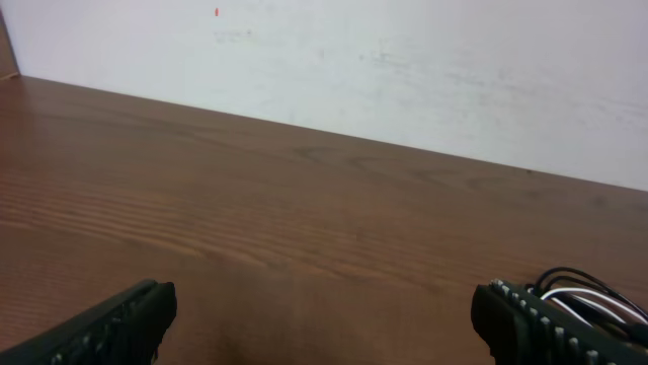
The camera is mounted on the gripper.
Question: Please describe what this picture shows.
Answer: The picture shows two black, ridged gripper fingers over a brown wood-grain surface, with a white surface behind it and black and white cables at the right edge.

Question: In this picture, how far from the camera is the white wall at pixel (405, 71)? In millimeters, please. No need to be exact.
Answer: 560 mm

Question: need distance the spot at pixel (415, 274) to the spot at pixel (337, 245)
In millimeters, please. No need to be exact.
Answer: 88 mm

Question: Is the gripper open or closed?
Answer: The gripper is open.

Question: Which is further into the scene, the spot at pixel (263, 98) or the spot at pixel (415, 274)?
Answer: the spot at pixel (263, 98)

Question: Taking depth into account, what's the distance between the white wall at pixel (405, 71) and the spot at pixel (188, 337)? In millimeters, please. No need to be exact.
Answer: 498 mm

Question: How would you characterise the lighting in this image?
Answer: Soft and fairly even.

